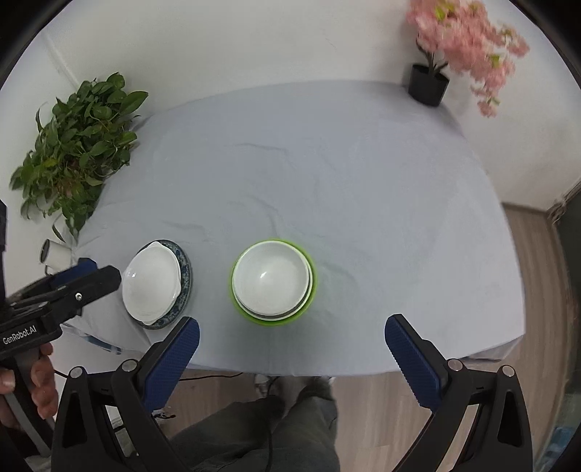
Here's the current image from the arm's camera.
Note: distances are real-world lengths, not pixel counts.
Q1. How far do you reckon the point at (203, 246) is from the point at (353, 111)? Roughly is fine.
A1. 57 centimeters.

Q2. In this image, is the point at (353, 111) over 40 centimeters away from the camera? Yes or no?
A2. Yes.

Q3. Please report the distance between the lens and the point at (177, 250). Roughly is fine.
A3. 45 centimeters.

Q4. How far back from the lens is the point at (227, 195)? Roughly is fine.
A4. 51 centimeters.

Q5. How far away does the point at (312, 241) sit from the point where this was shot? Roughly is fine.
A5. 44 centimeters.

